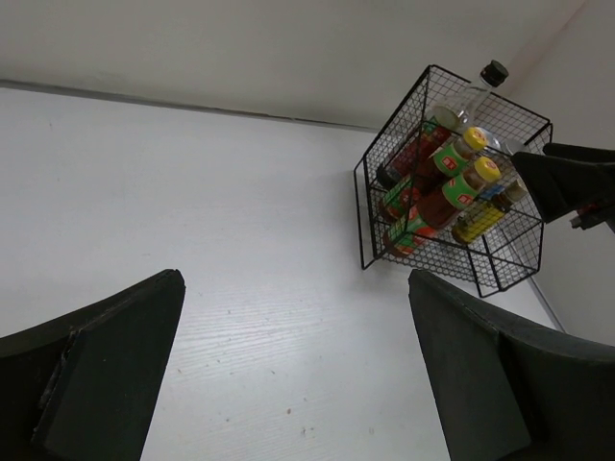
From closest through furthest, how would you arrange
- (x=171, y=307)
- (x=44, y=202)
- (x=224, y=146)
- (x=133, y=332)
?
(x=133, y=332) < (x=171, y=307) < (x=44, y=202) < (x=224, y=146)

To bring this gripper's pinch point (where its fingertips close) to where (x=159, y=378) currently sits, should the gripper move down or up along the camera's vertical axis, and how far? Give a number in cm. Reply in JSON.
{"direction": "down", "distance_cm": 3.2}

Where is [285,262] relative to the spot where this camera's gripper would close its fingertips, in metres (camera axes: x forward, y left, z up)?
(0.384, 0.029, -0.022)

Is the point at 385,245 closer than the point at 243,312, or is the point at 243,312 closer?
the point at 243,312

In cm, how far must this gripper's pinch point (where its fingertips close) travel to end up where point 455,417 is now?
7.3

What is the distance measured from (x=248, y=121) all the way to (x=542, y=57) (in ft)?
2.150

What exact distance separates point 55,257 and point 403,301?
0.466 m

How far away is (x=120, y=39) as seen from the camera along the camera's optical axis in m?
0.515

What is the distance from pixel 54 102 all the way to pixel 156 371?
0.546 metres

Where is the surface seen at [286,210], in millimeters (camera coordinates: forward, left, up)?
(587, 36, 39)

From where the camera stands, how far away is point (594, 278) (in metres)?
0.716

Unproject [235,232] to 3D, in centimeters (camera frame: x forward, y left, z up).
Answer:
(52.5, 10.3, 0.4)

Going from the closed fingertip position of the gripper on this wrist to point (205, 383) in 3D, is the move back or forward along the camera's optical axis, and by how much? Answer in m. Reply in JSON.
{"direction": "forward", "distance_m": 0.255}

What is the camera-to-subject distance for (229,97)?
65.2cm

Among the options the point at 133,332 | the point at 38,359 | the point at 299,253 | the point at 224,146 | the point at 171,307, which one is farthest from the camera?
the point at 224,146

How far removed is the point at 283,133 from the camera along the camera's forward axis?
687 millimetres

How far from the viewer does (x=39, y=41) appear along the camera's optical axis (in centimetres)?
48.5

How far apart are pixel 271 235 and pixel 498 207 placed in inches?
14.03

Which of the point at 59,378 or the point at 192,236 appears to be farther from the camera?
the point at 192,236

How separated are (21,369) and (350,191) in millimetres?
628

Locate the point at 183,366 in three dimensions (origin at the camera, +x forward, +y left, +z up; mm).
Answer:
(404, 137, -141)

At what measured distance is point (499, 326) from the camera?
86 mm

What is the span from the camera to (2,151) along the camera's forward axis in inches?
17.64

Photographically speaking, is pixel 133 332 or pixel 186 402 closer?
pixel 133 332

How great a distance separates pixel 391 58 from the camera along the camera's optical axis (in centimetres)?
69.6

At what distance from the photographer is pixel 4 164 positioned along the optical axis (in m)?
0.441
